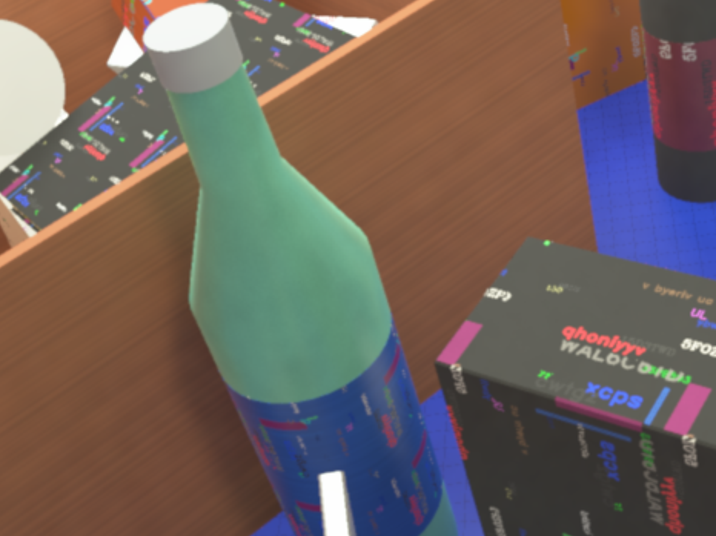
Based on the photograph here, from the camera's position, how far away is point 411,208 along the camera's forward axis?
612 mm

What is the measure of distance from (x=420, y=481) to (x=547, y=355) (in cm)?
19.5

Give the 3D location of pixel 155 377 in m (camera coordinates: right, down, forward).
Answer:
(-0.091, 0.049, 0.559)

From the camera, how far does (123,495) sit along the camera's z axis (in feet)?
1.891

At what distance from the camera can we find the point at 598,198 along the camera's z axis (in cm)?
77.5

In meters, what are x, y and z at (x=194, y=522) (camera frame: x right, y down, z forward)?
(-0.081, 0.126, 0.612)

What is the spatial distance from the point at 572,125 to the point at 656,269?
0.927 feet

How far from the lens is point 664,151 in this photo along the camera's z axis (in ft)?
2.429

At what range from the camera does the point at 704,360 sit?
1.169 feet

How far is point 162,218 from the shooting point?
1.721 ft

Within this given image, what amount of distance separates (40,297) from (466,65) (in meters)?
0.230

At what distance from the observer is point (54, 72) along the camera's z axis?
0.667 metres

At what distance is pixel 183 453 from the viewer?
0.588 metres

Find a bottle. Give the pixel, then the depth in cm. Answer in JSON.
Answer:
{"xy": [301, 326], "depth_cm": 46.8}
